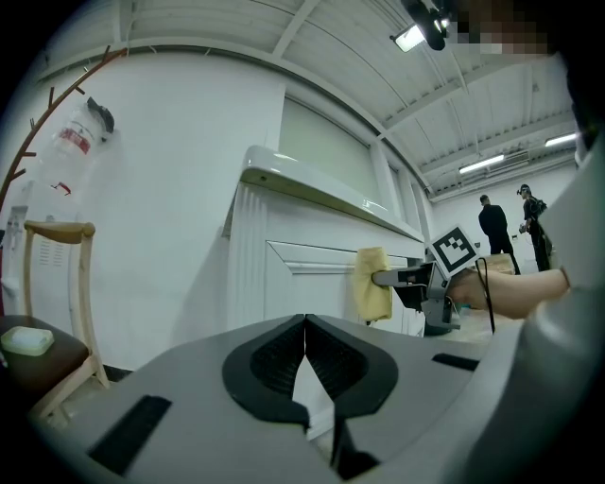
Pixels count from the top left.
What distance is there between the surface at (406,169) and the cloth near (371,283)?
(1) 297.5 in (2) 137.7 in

2

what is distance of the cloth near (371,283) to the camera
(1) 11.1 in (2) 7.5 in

1

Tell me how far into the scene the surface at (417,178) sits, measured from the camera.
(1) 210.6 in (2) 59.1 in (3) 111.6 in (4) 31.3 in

3

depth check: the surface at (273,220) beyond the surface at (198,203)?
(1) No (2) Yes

1

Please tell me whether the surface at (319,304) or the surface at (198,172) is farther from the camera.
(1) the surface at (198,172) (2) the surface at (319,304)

1

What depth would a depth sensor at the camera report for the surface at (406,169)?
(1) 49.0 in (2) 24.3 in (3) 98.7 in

3

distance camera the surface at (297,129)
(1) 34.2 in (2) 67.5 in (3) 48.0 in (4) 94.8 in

3

